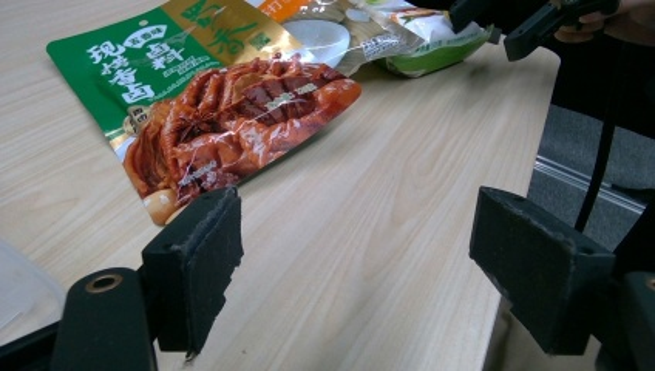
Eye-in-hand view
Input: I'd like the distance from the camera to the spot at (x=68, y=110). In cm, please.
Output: about 25.2 cm
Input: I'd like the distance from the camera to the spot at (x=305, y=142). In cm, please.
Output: about 25.2 cm
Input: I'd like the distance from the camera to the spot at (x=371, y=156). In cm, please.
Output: about 25.0 cm
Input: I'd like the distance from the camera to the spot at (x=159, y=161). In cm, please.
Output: about 21.7 cm
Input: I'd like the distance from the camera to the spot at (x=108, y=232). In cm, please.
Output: about 18.8 cm
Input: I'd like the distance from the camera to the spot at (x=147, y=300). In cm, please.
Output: about 6.1 cm
